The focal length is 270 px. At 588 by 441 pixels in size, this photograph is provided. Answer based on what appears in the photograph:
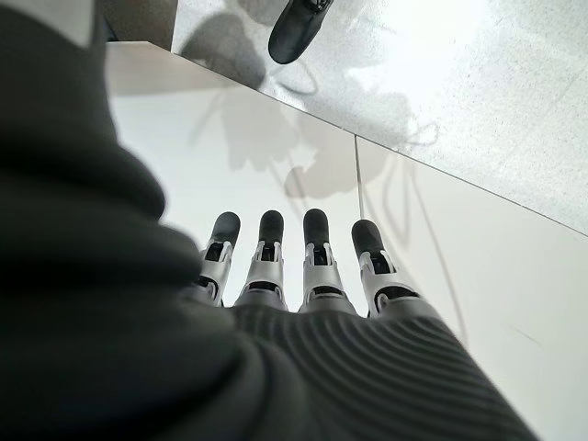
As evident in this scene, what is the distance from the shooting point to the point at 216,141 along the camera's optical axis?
29.5 cm

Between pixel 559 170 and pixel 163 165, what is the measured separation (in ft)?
2.192

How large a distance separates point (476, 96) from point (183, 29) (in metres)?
0.538

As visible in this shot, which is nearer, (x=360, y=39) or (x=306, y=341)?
(x=306, y=341)

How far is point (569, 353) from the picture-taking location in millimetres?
213

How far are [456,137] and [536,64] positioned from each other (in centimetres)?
14.9

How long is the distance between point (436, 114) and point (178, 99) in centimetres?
43.9

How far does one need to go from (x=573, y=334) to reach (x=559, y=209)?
42.6 cm

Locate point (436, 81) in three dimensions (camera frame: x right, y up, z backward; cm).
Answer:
(28.4, 24.1, -46.8)

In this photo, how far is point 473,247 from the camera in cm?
29.9

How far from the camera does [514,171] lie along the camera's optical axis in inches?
19.96

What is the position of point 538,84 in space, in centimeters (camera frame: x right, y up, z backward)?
(44.0, 22.6, -44.1)

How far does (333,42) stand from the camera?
0.474 m

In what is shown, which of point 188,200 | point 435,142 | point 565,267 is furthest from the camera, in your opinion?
point 435,142

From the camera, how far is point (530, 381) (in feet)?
0.578

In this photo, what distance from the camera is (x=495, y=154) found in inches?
19.73

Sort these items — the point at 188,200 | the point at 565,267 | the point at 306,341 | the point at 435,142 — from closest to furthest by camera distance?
the point at 306,341 → the point at 188,200 → the point at 565,267 → the point at 435,142

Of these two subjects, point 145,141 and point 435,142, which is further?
point 435,142

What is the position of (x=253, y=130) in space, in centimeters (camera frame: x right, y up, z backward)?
(-2.2, 11.9, -35.1)

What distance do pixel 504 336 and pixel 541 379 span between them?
0.107 ft

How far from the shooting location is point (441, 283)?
0.764 feet

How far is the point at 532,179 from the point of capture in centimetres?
50.7

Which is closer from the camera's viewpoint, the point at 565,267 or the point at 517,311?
the point at 517,311
